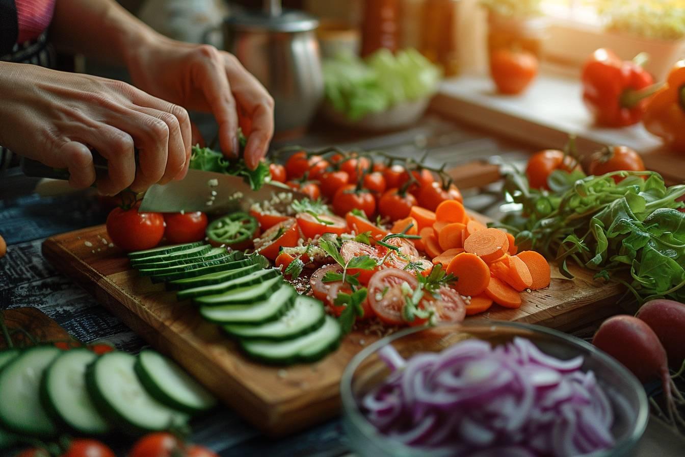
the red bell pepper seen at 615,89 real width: 7.7 cm
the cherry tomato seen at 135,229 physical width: 4.7 cm
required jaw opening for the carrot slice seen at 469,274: 3.3 cm
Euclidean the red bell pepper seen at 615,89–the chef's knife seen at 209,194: 49.0 cm
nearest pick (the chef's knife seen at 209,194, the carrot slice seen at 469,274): the carrot slice
